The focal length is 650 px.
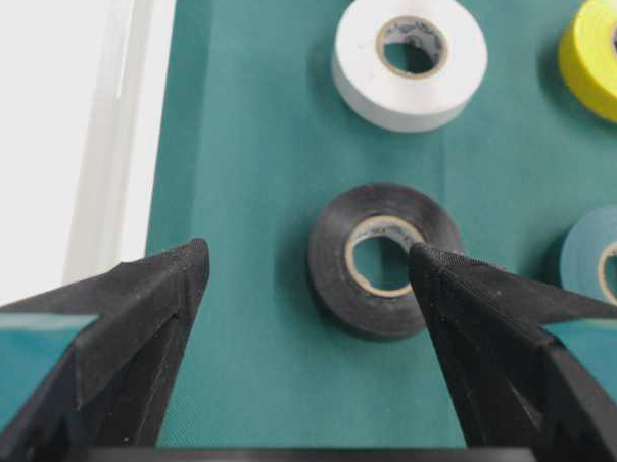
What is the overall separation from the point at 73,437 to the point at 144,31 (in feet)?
0.762

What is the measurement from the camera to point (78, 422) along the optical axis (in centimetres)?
10.1

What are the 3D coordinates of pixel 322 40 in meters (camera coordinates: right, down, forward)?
(0.007, -0.099, 0.338)

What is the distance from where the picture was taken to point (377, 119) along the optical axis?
320mm

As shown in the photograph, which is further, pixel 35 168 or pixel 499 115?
pixel 499 115

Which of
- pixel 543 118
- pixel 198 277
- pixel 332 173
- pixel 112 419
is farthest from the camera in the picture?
pixel 543 118

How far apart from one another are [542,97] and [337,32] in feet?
0.372

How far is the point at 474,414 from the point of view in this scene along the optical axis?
0.434 feet

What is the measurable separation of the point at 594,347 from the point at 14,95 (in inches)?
11.44

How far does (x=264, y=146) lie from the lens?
314mm

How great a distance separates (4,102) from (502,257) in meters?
0.246

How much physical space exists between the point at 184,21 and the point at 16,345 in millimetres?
269

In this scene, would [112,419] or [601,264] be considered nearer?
[112,419]

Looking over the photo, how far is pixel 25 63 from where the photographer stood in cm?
31.2

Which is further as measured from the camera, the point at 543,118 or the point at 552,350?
the point at 543,118

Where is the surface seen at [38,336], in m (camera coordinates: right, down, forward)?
(-0.040, 0.016, 0.096)

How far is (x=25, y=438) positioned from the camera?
0.275 ft

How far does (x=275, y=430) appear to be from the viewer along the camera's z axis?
27.1cm

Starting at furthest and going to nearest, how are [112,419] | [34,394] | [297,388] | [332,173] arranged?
[332,173] > [297,388] > [112,419] > [34,394]

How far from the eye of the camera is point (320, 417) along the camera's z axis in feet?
0.901

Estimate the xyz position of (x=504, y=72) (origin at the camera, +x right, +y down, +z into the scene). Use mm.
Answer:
(103, -83, 343)

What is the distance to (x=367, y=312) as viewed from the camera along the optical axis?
0.898ft

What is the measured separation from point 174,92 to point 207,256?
17.3 cm
